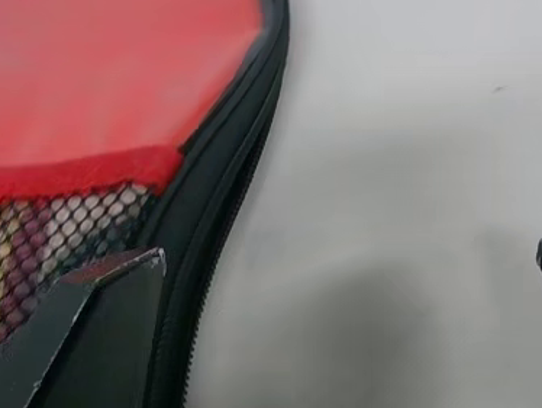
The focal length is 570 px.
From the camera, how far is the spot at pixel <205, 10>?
17.6 centimeters

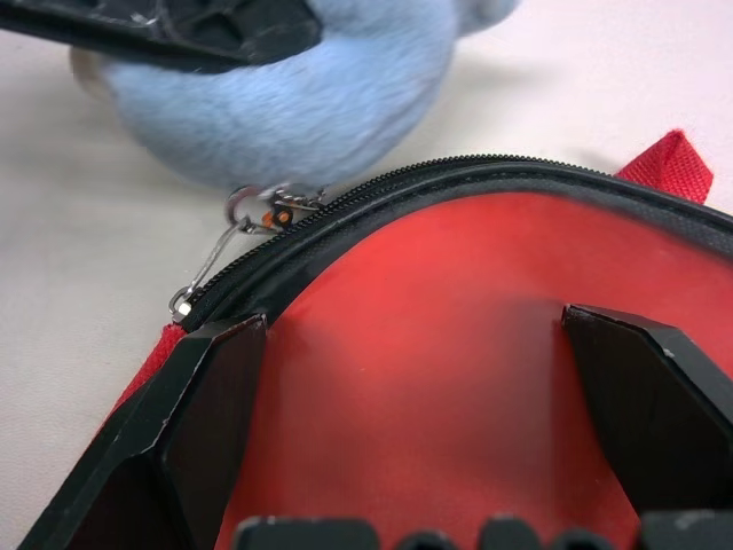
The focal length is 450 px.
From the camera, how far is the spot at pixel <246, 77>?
9.2 centimeters

